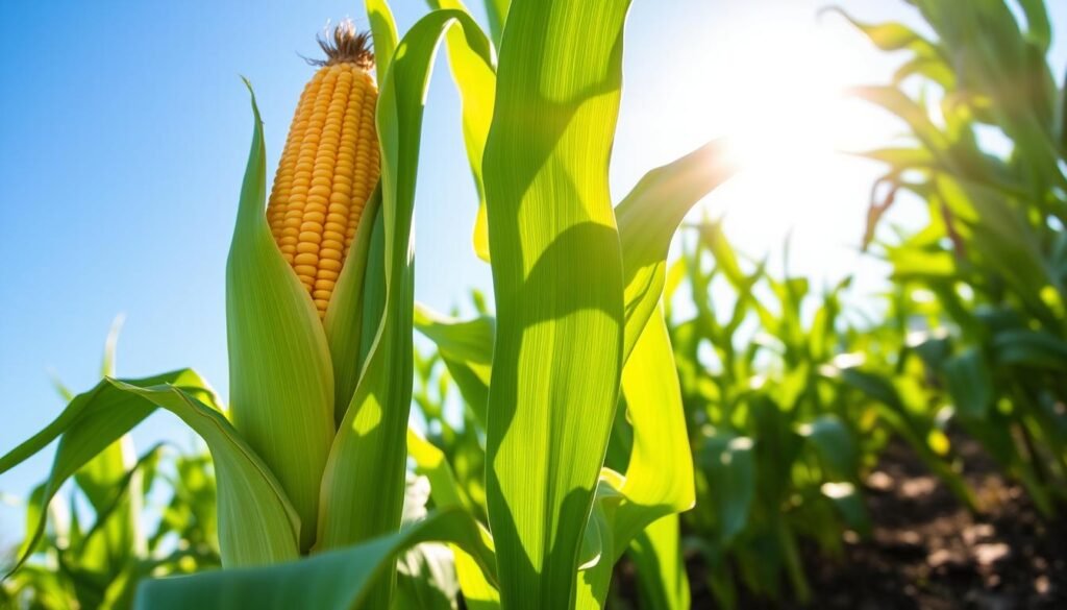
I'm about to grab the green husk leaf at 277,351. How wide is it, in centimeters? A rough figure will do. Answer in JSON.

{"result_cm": 4}

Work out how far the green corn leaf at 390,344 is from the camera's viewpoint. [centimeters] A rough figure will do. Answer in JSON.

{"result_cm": 41}

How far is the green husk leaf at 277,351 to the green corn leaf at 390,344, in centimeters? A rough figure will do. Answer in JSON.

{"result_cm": 5}

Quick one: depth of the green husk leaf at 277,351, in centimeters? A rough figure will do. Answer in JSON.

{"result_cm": 41}

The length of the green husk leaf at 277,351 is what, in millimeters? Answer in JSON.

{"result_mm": 200}

